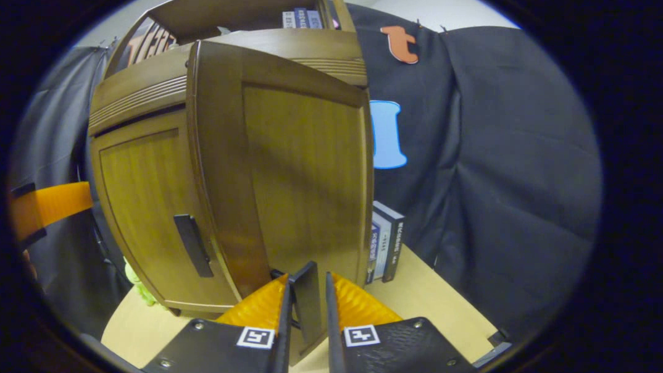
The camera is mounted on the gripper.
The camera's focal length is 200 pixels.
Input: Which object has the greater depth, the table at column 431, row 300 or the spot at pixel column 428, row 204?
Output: The spot at pixel column 428, row 204.
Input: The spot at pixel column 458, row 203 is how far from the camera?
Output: Approx. 56.3 centimetres.
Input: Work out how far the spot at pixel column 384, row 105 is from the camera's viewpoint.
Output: Approx. 53.0 centimetres.
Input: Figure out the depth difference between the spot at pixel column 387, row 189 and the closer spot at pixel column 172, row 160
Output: Approx. 45.3 centimetres.
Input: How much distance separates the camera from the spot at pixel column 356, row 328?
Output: Approx. 6.1 centimetres.
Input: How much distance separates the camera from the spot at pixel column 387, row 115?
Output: Approx. 52.2 centimetres.
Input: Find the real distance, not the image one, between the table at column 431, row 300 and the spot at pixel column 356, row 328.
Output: Approx. 24.7 centimetres.
